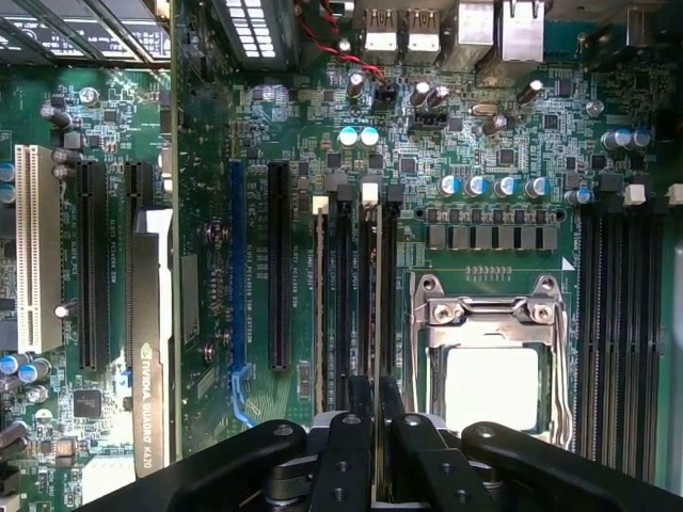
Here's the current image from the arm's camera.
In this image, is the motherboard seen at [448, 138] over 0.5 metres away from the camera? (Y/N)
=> N.
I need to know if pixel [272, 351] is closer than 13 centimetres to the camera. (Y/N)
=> N.
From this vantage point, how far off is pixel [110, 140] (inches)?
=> I'd say 7.3 inches.
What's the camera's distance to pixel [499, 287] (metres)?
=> Its depth is about 0.194 metres.
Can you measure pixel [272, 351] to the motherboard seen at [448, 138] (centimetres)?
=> approx 12.5 centimetres
